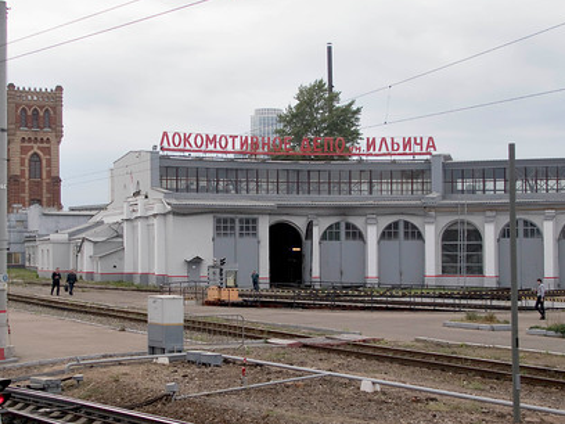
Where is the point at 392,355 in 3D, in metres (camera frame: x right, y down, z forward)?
(2.81, 3.67, 22.26)

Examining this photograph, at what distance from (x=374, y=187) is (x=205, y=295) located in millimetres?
18397

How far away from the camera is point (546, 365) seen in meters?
21.2

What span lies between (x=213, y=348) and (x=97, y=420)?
933 centimetres

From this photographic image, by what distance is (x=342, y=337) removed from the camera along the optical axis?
26969 millimetres

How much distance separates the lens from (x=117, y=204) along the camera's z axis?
227ft

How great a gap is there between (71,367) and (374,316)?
19327mm

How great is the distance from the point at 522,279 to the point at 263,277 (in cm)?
1668

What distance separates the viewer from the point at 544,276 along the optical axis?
178 ft

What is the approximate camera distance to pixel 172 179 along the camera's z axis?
5990 cm

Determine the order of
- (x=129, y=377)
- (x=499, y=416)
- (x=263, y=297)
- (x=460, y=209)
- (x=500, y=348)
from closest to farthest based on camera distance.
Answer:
(x=499, y=416)
(x=129, y=377)
(x=500, y=348)
(x=263, y=297)
(x=460, y=209)

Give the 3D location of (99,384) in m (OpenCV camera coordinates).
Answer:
(-3.81, 3.59, 18.05)

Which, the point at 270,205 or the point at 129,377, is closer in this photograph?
the point at 129,377

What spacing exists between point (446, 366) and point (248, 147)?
4038 centimetres

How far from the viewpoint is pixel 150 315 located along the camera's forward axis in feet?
73.4

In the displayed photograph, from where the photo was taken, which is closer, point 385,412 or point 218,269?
point 385,412

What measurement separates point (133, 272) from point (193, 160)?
952 centimetres

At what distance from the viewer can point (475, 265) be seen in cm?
5570

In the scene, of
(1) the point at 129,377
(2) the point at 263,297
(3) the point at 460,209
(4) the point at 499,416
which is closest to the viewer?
(4) the point at 499,416

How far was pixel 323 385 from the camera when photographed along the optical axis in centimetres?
1758

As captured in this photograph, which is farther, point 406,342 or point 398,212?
point 398,212

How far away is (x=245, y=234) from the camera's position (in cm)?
5653

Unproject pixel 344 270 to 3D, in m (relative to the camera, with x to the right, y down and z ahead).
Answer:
(4.06, 3.89, 57.51)
